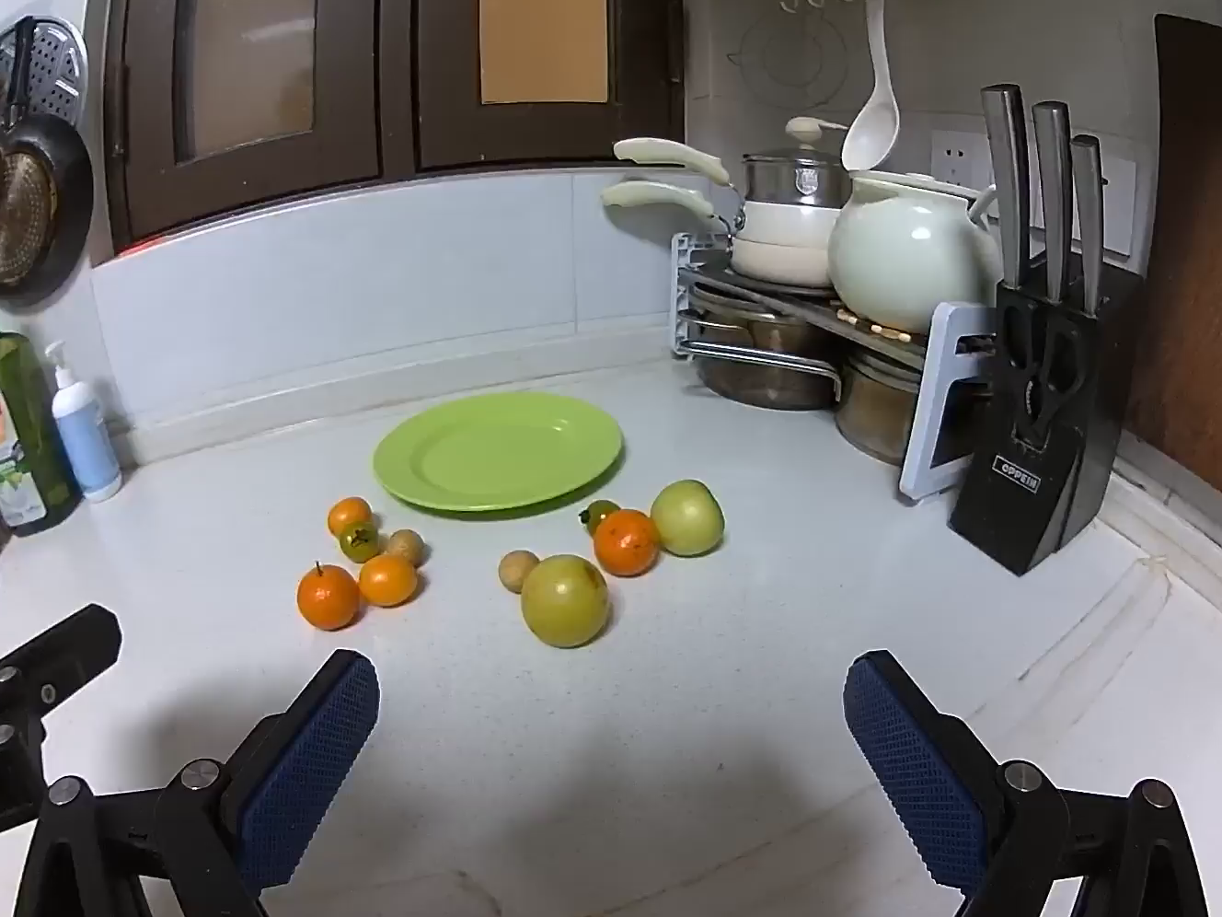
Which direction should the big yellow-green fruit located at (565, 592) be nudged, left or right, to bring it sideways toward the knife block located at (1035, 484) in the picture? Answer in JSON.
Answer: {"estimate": "right"}
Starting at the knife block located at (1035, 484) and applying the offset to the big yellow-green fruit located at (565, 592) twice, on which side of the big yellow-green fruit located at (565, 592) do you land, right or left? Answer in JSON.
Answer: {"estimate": "left"}
